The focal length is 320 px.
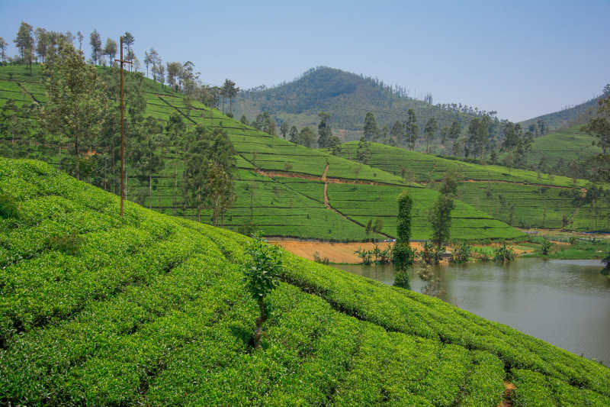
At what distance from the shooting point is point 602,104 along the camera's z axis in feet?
168

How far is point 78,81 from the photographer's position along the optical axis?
38.0 metres

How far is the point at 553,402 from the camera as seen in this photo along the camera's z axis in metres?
14.7

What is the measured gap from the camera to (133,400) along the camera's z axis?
1033 cm

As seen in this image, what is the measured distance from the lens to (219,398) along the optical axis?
10.8 m

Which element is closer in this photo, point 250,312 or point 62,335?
point 62,335

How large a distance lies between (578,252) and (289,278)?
85.1 m

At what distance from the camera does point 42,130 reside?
246 feet

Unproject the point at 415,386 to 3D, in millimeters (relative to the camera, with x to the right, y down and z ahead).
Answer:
(4843, 7955, 13859)

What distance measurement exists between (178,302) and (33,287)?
558 cm

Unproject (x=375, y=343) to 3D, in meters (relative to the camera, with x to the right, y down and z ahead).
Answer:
(3.64, 7.20, 16.39)

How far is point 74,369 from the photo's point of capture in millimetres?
10367

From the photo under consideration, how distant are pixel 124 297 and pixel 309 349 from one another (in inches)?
343

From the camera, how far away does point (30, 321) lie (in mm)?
11391

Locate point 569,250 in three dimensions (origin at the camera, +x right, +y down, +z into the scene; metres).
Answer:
(64.39, 11.34, 77.38)

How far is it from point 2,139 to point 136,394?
9101 cm

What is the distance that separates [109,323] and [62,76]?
38903 mm

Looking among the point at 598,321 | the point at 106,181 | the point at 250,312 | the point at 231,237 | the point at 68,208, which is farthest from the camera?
the point at 106,181

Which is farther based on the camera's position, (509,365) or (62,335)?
(509,365)

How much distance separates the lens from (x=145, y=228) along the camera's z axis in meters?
21.3

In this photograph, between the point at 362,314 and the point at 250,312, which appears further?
the point at 362,314

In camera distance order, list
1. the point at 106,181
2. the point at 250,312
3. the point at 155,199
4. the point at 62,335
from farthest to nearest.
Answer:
the point at 155,199
the point at 106,181
the point at 250,312
the point at 62,335

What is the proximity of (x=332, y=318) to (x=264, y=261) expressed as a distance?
673 cm
